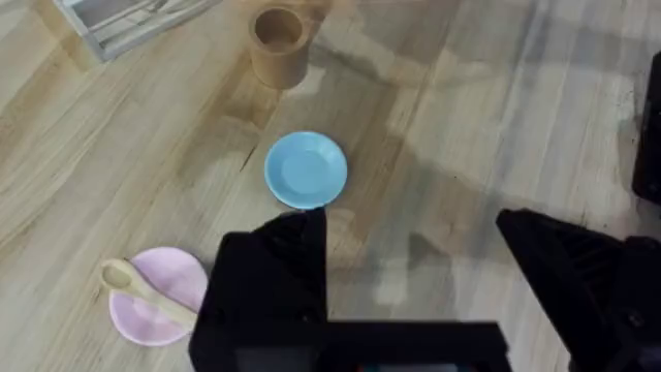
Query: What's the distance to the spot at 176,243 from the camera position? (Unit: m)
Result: 0.337 m.
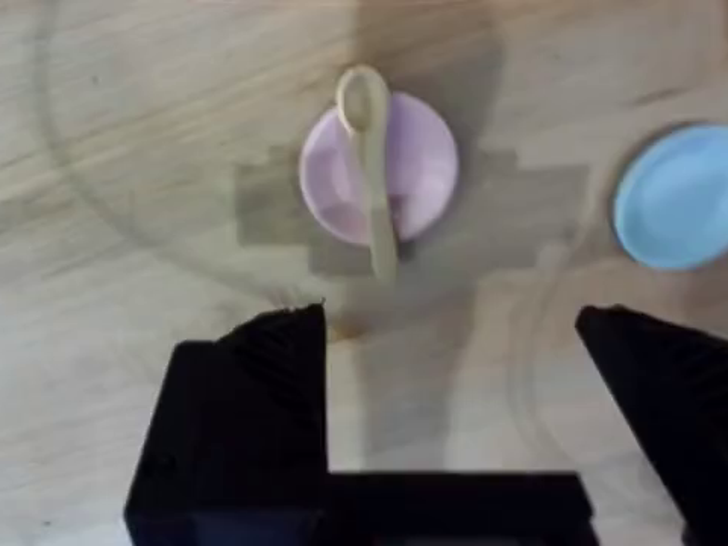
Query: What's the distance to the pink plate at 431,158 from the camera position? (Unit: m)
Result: 0.280 m.
